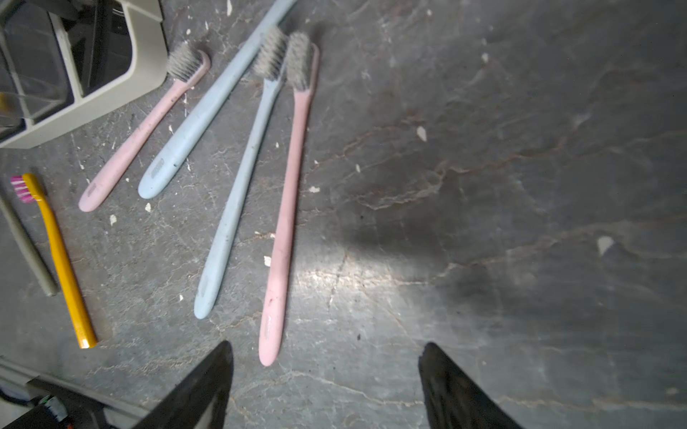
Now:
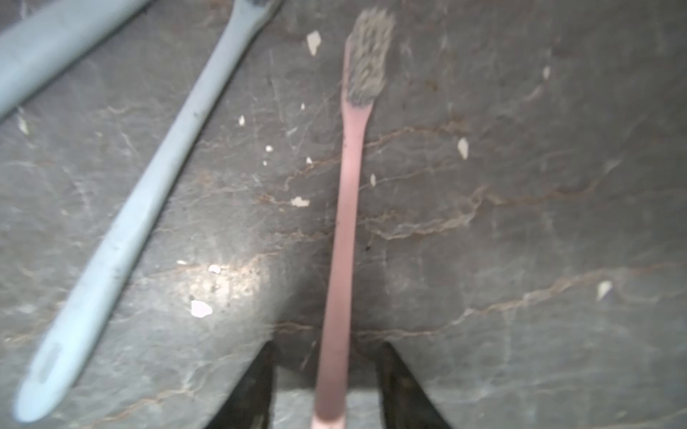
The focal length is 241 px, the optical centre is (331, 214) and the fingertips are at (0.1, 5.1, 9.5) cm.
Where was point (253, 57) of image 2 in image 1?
[278, 107]
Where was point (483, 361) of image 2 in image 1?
[476, 311]
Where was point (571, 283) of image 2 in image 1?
[558, 239]
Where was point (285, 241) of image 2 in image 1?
[309, 216]
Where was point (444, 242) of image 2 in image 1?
[419, 209]
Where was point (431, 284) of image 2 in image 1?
[414, 242]
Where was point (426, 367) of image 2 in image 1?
[423, 312]
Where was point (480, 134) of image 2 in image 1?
[434, 120]
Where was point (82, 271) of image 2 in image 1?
[214, 238]
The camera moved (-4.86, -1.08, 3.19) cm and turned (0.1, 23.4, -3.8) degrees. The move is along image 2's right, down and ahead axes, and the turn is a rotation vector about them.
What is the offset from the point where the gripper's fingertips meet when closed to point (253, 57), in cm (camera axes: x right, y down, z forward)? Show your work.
Same point in image 1: (278, 107)
Lens distortion: small
Without the rotation = (278, 107) rotated by (-0.1, -23.4, 3.8) degrees = (167, 79)
Shift in x = 167 - 253 = -86 px
Pixels from centre = 167 - 331 = -164 px
Depth = (focal length * move right - pixels from centre * move ahead) / shift = (241 * (-4.86) - (-164) * 3.19) / (-86) = (-1171.26 - (-523.16)) / (-86) = -648.1 / (-86) = 7.5 cm
Right of the camera ~ -2.4 cm
Down from the camera ~ -4.6 cm
From the fingertips = (right, down, depth) - fingertips = (-2.4, -4.6, 7.5) - (0.1, 5.1, 9.5) = (-2.5, -9.7, -2.0) cm
Would closing now pinch that exact spot? no
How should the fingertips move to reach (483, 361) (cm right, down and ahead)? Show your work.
Same point in image 1: (476, 311)
Lens distortion: small
Without the rotation = (476, 311) rotated by (-0.1, -23.4, 3.8) degrees = (358, 304)
Shift in x = 358 - 483 = -125 px
Pixels from centre = 358 - 331 = 27 px
Depth = (focal length * move right - pixels from centre * move ahead) / shift = (241 * (-4.86) - 27 * 3.19) / (-125) = (-1171.26 - 86.13) / (-125) = -1257.39 / (-125) = 10.1 cm
Right of the camera ~ 6.4 cm
Down from the camera ~ 5.8 cm
From the fingertips = (right, down, depth) - fingertips = (6.4, 5.8, 10.1) - (0.1, 5.1, 9.5) = (6.3, 0.7, 0.6) cm
Would closing now pinch that exact spot? no
